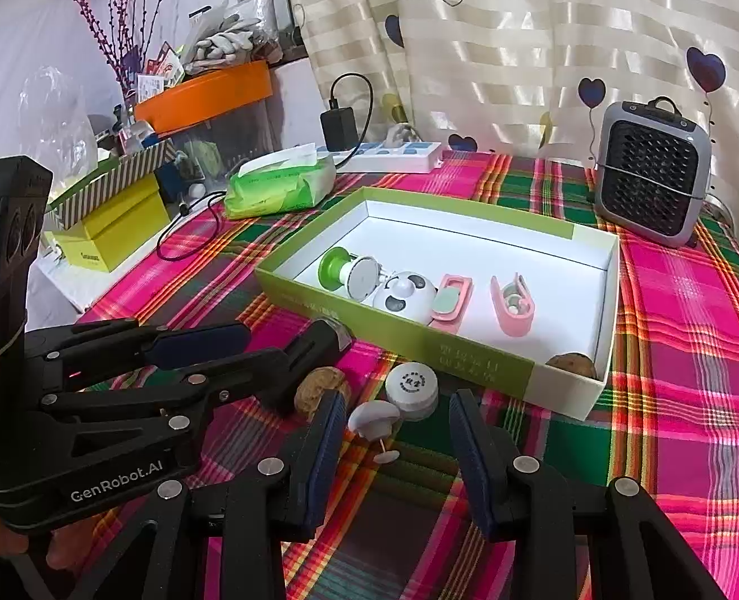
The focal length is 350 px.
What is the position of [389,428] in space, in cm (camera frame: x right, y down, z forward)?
(0.9, 6.2, 16.0)

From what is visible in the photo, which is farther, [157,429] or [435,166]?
[435,166]

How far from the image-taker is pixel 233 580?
4.3 centimetres

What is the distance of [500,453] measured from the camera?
8.0cm

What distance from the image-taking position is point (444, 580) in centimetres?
10.8

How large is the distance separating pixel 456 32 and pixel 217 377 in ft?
1.618

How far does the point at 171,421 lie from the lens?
90 mm

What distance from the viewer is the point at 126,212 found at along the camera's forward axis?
417 mm

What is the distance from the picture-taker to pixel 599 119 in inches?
13.77

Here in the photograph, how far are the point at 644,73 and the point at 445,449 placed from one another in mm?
508

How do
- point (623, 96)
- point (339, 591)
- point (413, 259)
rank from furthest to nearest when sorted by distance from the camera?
point (623, 96), point (413, 259), point (339, 591)

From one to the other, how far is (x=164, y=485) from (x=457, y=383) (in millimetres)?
157

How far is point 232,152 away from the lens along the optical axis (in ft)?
1.839

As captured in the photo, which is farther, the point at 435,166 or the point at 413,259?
the point at 435,166

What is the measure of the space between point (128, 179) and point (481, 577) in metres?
0.580

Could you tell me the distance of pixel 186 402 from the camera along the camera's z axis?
0.104m

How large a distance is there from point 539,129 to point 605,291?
32.4 centimetres

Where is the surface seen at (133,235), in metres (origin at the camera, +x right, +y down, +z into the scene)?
(-0.368, -0.102, 0.440)

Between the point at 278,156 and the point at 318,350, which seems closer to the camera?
the point at 318,350

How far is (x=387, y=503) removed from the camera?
0.142m

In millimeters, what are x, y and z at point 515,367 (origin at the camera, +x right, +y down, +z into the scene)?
(71, 32, 154)

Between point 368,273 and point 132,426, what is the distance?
0.192m

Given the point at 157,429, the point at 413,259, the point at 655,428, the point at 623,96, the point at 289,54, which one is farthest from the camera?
the point at 289,54
